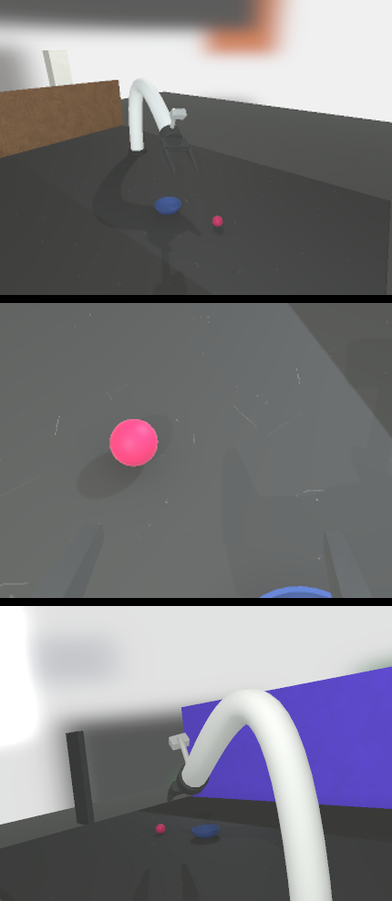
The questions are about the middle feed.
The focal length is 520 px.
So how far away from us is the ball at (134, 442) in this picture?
The camera depth at the ball at (134, 442) is 32.1 cm.

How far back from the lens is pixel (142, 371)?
Measured from the camera, pixel (142, 371) is 39.8 cm away.

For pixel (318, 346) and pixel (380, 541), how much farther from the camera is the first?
The difference in camera distance, pixel (318, 346) minus pixel (380, 541), is 11.5 cm.

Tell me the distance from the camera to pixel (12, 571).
From the viewpoint of this photo, pixel (12, 571) is 29.2 cm away.

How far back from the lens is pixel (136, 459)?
The estimated depth of pixel (136, 459) from the camera is 32.6 cm.

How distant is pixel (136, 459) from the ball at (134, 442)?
The direct distance between the ball at (134, 442) and pixel (136, 459) works out to 1.2 cm.

